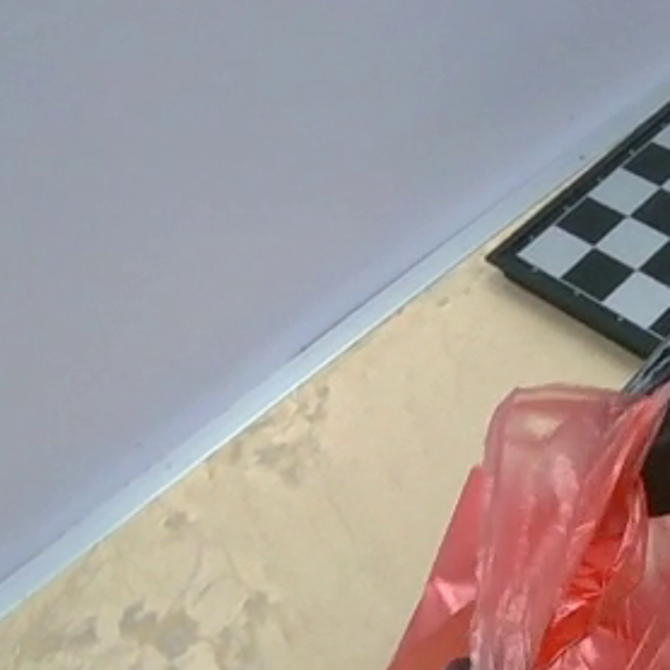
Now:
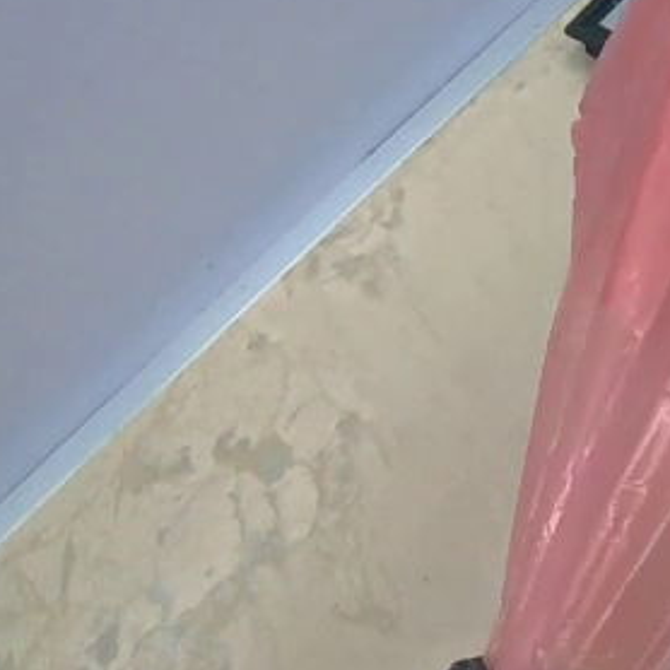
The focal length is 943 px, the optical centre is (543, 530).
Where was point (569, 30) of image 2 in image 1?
[490, 258]
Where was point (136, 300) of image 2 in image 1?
[60, 473]
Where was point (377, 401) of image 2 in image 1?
[285, 583]
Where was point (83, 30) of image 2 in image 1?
[38, 238]
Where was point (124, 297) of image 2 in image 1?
[49, 470]
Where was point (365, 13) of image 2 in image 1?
[305, 232]
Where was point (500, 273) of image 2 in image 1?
[412, 469]
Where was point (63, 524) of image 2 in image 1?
out of view
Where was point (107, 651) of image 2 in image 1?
out of view
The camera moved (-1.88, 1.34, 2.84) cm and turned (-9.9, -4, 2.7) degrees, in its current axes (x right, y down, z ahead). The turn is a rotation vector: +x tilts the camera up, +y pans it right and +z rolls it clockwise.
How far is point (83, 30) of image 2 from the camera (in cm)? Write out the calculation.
In image 1: (38, 238)
Lens distortion: too large to triangulate
Depth by eye ≈ 42.1 cm
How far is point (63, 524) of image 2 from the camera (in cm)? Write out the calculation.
In image 1: out of view, so can't triangulate
Depth by eye ≈ 51.2 cm
